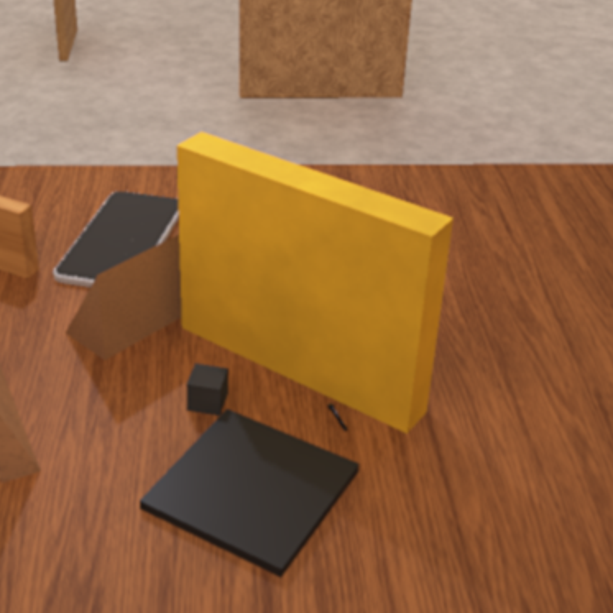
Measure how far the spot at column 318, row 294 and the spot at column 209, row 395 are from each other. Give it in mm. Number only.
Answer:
104
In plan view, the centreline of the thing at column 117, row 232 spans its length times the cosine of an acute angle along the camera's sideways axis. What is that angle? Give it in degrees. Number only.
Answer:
79
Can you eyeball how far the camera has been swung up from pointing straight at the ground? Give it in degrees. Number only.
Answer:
55
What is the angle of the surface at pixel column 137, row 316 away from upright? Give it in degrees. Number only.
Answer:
0
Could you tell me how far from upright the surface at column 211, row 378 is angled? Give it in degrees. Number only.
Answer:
89
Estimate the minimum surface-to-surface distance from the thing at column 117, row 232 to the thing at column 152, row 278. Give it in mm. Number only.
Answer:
5
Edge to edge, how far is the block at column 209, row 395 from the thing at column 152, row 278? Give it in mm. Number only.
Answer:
74
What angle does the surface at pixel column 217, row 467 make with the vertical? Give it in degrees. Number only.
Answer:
90
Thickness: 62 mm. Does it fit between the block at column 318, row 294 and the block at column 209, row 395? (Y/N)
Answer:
N.
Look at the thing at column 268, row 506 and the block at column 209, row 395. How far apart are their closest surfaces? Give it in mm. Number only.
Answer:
5
